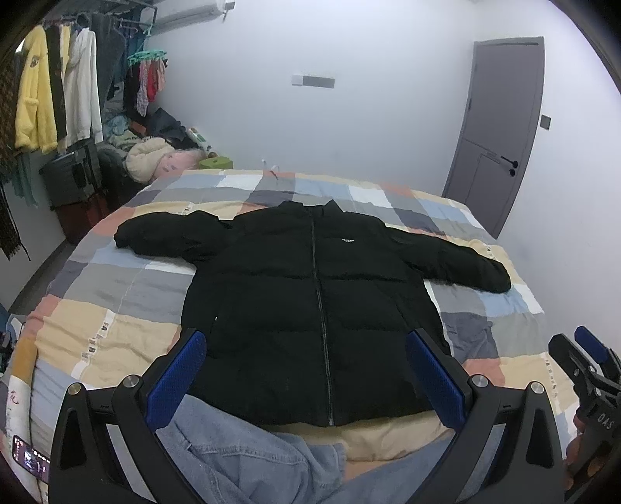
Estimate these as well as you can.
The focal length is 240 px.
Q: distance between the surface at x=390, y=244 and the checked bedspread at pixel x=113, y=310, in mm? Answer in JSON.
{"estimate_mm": 807}
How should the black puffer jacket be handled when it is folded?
Grip the fabric gently, avoiding the zip
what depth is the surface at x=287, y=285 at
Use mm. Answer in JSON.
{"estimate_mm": 542}
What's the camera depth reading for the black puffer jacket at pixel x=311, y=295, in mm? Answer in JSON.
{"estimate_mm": 522}
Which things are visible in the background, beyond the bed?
Hanging clothes, suitcase, piled fabrics, grey door
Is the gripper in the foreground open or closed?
Open
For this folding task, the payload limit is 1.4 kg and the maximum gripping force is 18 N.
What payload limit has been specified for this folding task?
The specified payload limit is 1.4 kg.
